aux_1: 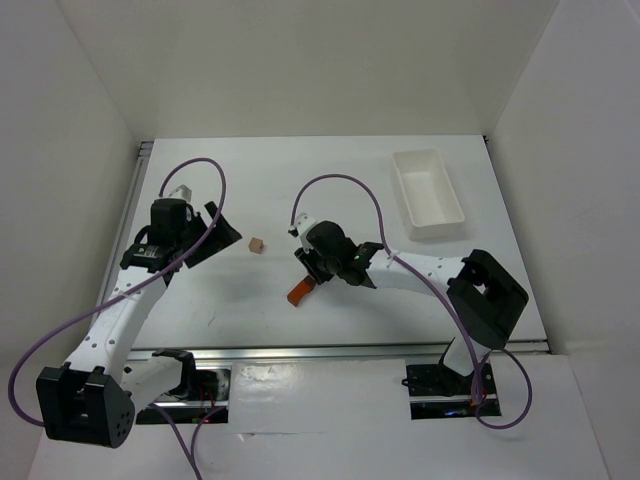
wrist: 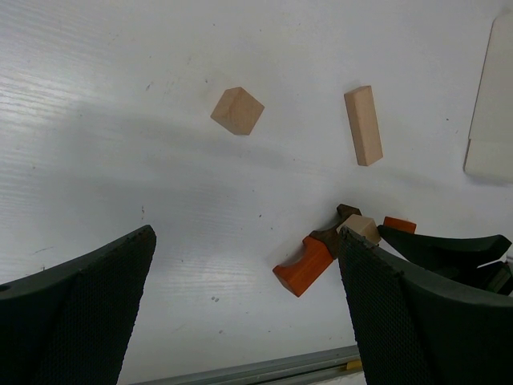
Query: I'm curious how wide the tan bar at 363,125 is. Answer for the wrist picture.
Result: 3.3 centimeters.
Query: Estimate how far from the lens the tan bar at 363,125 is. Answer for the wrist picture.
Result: 36.1 centimeters.
